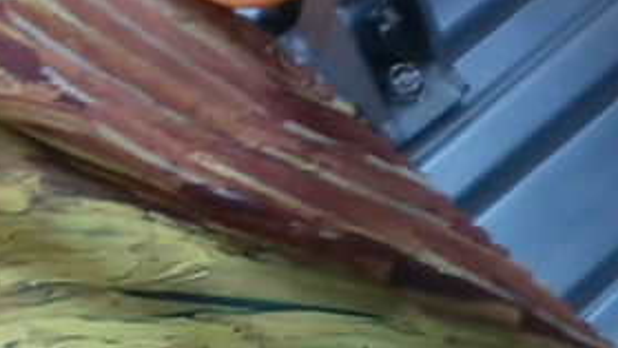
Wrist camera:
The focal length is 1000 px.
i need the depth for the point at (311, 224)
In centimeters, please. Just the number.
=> 26.9
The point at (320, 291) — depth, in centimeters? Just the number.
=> 26.0
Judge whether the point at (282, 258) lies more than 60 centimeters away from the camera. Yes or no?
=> no
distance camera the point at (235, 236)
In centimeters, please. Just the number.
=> 25.9
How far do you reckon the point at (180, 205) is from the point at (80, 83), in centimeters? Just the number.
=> 4.7
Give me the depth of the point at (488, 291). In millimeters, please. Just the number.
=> 274
